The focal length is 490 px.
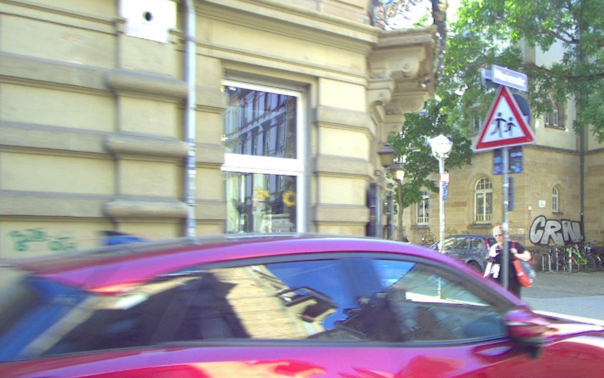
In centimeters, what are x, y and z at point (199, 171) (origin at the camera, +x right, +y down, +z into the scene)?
(-126, -19, 602)

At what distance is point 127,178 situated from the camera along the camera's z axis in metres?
5.39

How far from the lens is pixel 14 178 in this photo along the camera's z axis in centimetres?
497

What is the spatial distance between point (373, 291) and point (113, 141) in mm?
3249

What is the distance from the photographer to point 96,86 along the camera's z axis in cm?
538

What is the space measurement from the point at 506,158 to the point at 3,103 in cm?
2036

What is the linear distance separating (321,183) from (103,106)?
2.93 meters

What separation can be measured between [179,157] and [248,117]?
6.76 feet

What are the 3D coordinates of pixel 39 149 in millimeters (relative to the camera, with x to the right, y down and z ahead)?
(-2692, -384, 5093)

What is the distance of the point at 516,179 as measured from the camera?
20.8 m

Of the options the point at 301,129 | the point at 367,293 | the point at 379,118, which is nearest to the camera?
the point at 367,293

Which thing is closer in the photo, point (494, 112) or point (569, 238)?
point (494, 112)

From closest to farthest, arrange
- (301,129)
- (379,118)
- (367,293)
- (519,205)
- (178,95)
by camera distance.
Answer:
(367,293) < (178,95) < (301,129) < (379,118) < (519,205)

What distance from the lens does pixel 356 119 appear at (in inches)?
281

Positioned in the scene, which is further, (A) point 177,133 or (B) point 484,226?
(B) point 484,226

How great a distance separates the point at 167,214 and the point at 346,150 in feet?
9.14

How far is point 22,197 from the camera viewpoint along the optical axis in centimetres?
494

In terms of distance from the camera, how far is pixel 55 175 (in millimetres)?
5155

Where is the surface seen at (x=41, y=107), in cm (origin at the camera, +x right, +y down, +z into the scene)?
(-269, -80, 515)

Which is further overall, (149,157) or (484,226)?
(484,226)

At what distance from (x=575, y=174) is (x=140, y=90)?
22.3m

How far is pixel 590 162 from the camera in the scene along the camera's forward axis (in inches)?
872

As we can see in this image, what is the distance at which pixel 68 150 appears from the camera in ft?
17.2
